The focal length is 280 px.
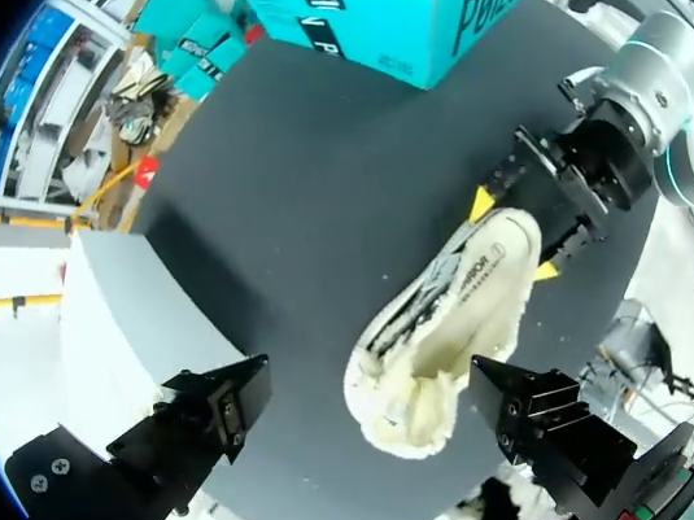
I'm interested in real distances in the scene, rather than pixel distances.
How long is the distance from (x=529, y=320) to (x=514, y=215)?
12.6 centimetres

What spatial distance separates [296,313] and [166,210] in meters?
0.26

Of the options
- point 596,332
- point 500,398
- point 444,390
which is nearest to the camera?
point 500,398

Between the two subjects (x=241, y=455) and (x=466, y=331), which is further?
(x=241, y=455)

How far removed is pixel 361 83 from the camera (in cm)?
29.4

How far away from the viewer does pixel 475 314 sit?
0.24 metres

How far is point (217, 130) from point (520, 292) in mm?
423

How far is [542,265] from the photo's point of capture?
211 millimetres

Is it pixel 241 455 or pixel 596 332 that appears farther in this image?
pixel 241 455

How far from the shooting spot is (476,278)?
0.24 meters

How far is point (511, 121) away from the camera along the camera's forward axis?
0.848 ft

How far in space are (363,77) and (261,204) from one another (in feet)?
0.68

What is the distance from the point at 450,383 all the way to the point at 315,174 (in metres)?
0.26

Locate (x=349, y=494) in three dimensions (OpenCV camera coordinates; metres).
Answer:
(-0.005, 0.337, 0.287)

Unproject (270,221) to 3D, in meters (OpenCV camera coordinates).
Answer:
(-0.090, -0.046, 0.312)

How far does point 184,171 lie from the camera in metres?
0.34

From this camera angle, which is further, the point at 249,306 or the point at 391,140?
the point at 249,306

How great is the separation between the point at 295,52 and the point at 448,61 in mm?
219

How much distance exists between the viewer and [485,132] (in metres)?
0.27

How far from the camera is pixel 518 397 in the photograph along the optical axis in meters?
0.06

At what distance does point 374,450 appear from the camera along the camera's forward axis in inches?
11.13

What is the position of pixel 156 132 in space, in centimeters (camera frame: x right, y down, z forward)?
(-96.8, -63.3, 101.7)

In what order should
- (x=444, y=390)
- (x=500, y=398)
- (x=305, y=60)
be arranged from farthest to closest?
1. (x=305, y=60)
2. (x=444, y=390)
3. (x=500, y=398)
